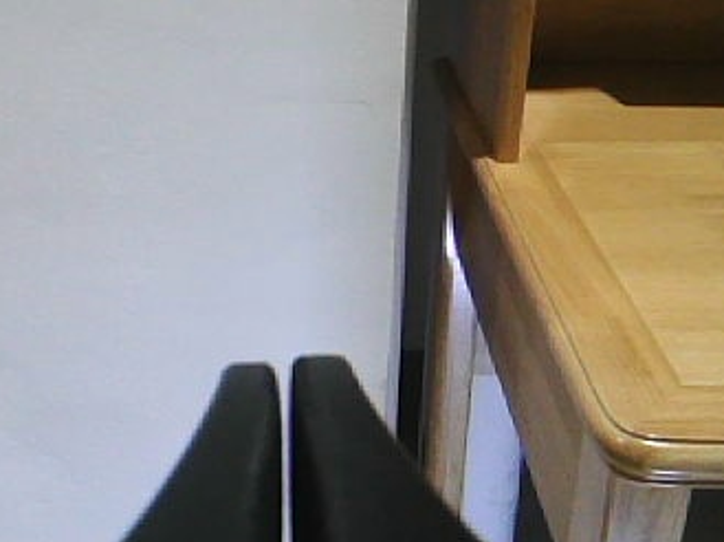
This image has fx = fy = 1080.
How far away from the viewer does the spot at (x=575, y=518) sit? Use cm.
Estimated at 56.0 centimetres.

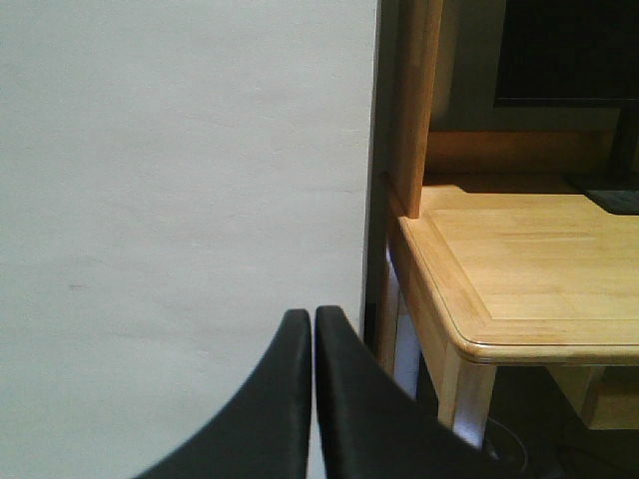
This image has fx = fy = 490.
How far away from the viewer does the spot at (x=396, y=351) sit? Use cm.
Estimated at 87.7 centimetres.

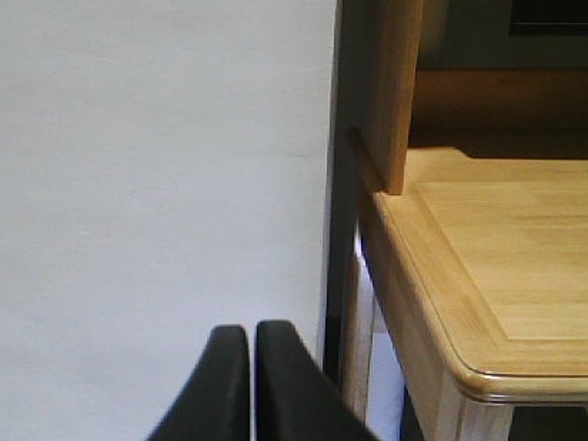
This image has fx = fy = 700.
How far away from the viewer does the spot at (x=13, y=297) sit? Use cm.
Estimated at 79.4 centimetres.

